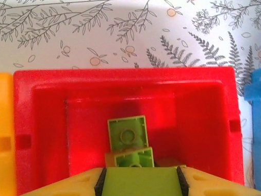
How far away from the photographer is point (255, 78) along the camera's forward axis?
0.647 ft

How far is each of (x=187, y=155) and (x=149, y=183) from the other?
3.82 inches

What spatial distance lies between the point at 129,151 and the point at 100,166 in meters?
0.045

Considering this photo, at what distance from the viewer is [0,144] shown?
3.80 inches

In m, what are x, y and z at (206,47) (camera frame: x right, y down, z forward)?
(0.076, -0.051, 0.199)

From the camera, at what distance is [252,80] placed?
0.201m

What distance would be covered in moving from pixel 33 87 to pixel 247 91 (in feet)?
0.615

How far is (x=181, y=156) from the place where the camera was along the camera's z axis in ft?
0.580

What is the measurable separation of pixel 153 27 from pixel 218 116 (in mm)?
111

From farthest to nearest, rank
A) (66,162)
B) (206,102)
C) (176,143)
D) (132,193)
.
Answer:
(176,143), (66,162), (206,102), (132,193)

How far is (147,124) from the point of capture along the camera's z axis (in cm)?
18.2

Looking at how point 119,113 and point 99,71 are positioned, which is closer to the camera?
point 99,71

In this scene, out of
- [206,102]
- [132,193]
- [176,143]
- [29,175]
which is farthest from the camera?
[176,143]

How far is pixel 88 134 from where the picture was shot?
0.570 feet

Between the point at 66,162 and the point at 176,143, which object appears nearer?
the point at 66,162

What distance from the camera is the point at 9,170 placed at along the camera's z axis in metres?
0.096

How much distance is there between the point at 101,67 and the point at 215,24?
124 millimetres

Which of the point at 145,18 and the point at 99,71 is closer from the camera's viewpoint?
the point at 99,71

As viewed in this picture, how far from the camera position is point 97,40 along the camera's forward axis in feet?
0.609

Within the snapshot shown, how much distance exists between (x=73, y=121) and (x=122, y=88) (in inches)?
2.85

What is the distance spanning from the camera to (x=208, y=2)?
0.667ft

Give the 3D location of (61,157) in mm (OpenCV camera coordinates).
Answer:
(-51, 44, 148)

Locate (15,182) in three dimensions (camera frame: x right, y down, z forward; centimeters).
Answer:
(-5.5, 4.1, 9.6)
